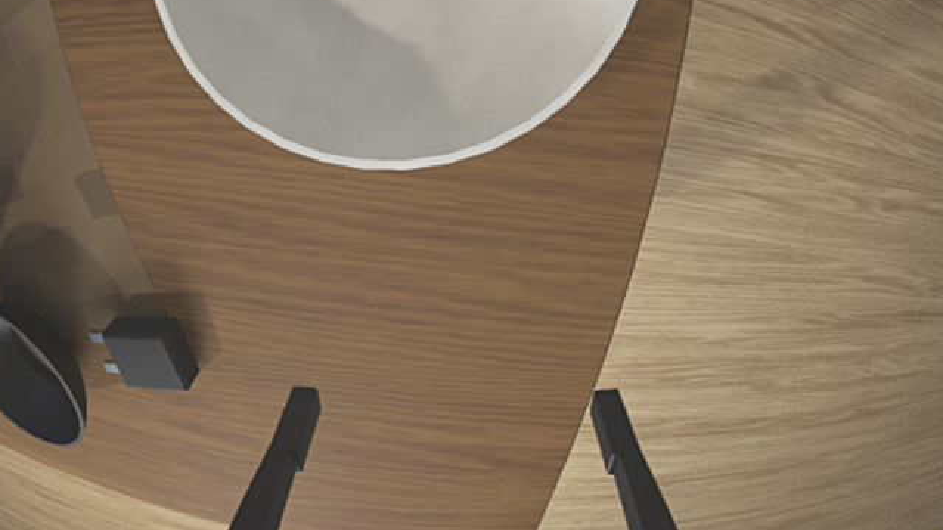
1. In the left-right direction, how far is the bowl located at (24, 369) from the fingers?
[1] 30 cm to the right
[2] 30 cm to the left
2
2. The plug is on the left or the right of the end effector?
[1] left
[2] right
1
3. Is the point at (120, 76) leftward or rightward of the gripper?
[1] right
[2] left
2
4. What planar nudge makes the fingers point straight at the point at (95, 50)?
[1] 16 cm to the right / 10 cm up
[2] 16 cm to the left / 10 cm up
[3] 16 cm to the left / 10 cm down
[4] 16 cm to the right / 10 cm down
2
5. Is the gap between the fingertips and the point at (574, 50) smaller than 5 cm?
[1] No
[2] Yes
1
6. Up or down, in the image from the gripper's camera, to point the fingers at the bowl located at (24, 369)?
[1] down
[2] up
1
